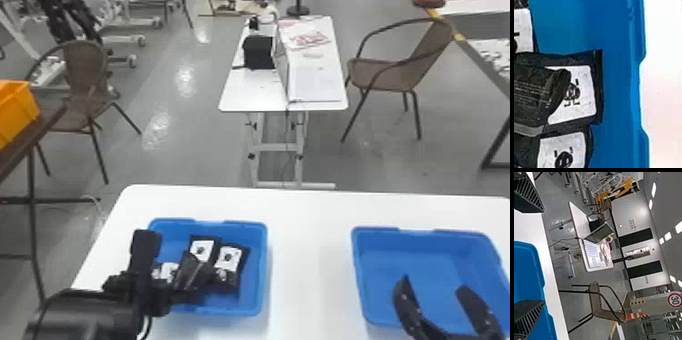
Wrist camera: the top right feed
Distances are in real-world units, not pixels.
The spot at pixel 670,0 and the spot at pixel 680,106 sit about eighteen centimetres from each other.
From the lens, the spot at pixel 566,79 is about eighteen centimetres away.
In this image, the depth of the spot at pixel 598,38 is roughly twenty-eight centimetres.
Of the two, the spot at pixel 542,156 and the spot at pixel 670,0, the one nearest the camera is the spot at pixel 542,156.
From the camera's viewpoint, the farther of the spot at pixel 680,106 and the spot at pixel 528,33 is the spot at pixel 680,106.
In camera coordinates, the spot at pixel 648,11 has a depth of thirty-seven centimetres.
